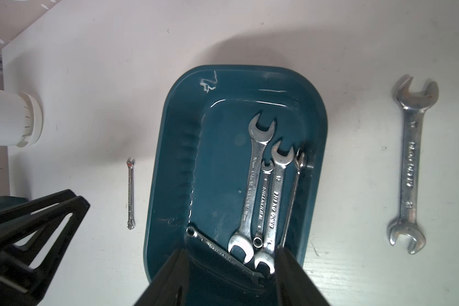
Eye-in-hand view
Determine the left-right offset of the wrenches at (253, 182) from the fingertips.
=> Right: 0.029 m
how far do the fingers have to go forward to get to the storage box at (176, 165)
=> ~0.136 m
Give the lateral move that would center the gripper on the storage box at (176, 165).
=> Left: 0.066 m
How far must the jaws travel forward to reach the level of the wrenches at (253, 182)?
=> ~0.129 m
